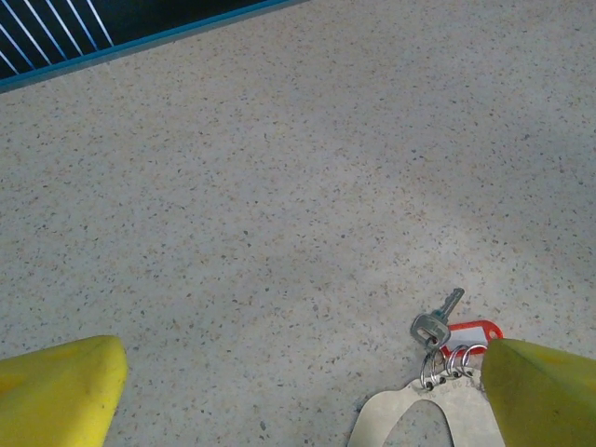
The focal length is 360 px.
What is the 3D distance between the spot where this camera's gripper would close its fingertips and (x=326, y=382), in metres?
0.17

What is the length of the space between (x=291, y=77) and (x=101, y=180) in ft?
0.70

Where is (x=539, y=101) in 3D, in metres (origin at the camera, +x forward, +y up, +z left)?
(0.355, 0.120, -0.240)

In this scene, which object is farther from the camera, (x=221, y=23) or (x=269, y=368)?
(x=221, y=23)

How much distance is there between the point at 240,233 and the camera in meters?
0.30

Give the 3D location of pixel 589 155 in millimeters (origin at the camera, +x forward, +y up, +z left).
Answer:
(324, 61, -263)

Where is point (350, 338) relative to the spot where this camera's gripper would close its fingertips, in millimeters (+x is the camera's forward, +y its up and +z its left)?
(165, -48, -36)

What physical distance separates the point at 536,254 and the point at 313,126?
0.22 meters

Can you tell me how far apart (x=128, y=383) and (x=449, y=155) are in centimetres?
31.8

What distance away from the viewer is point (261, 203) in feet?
1.02

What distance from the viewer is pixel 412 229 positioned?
0.30 meters

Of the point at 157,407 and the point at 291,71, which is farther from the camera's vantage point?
the point at 291,71

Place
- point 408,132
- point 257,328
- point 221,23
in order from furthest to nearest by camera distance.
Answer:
point 221,23 > point 408,132 > point 257,328

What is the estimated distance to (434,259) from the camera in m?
0.28

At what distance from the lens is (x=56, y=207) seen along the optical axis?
0.32m

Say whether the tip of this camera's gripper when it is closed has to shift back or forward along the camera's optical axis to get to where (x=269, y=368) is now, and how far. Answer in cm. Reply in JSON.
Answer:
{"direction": "forward", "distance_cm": 15.8}

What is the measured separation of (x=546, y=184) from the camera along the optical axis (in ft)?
1.02

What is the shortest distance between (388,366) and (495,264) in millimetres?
117

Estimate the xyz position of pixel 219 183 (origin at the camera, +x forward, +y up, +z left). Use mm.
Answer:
(323, 35, 70)

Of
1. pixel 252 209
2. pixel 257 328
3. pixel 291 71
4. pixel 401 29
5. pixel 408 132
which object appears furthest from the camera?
pixel 401 29

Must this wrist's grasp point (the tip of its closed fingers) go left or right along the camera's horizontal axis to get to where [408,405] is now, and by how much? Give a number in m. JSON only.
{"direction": "right", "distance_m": 0.071}

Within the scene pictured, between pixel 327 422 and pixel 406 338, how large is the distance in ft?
0.26

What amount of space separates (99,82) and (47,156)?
0.10 m

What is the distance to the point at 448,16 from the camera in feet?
1.39

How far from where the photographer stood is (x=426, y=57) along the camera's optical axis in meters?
0.39

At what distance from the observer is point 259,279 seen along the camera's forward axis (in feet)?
0.92

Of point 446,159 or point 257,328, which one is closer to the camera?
point 257,328
